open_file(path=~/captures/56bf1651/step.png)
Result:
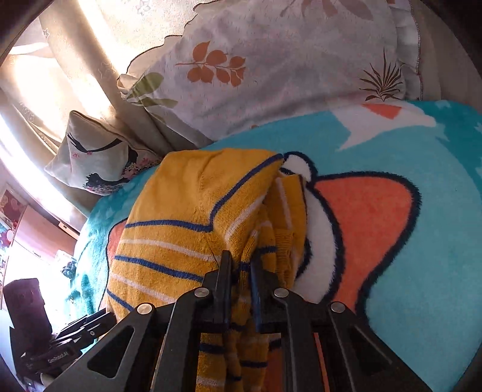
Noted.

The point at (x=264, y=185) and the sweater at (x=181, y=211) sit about 0.08m from each other.
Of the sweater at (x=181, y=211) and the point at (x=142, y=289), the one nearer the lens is the point at (x=142, y=289).
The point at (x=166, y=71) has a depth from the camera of 0.20m.
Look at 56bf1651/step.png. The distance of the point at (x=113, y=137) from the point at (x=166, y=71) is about 0.21m.
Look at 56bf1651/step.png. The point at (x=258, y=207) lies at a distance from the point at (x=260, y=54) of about 0.19m.
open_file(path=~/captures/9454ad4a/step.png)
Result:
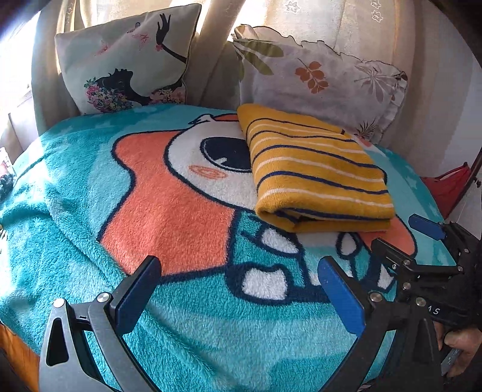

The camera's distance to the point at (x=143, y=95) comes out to 0.33m.
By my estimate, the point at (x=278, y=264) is 0.16m from the camera.
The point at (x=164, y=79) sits 0.32m from the camera.
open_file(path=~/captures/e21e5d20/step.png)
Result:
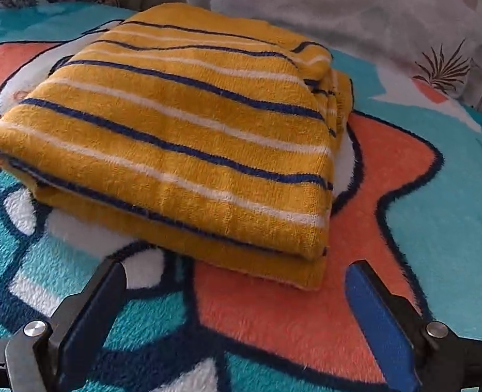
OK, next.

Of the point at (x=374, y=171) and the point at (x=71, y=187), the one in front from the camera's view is the point at (x=71, y=187).
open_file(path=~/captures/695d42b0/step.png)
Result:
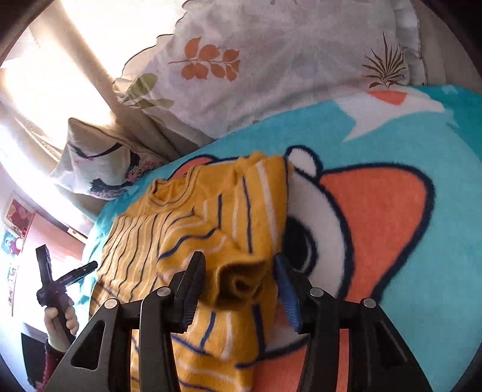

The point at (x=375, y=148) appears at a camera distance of 0.14m.
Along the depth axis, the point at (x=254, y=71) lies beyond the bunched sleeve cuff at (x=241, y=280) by 0.08m.
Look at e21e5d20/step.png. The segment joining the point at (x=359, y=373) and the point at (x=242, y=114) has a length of 0.15m.
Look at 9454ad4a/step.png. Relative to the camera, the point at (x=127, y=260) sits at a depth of 0.14m.
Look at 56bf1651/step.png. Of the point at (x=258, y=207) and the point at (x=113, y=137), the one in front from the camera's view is the point at (x=258, y=207).
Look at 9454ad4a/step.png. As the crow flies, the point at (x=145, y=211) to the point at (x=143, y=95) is 0.32m.
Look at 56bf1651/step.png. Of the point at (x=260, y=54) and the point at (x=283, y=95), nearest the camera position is the point at (x=260, y=54).
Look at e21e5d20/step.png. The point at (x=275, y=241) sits 0.14m from the camera.
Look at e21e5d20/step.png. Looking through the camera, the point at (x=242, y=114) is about 0.17m away.
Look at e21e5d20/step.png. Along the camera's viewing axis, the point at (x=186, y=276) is 0.16m out.
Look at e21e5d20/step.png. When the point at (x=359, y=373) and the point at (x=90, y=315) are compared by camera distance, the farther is the point at (x=359, y=373).
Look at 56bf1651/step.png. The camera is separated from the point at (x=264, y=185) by 0.13m.
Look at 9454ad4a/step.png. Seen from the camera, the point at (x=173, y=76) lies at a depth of 0.32m.
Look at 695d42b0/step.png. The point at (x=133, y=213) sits 0.34m from the camera.
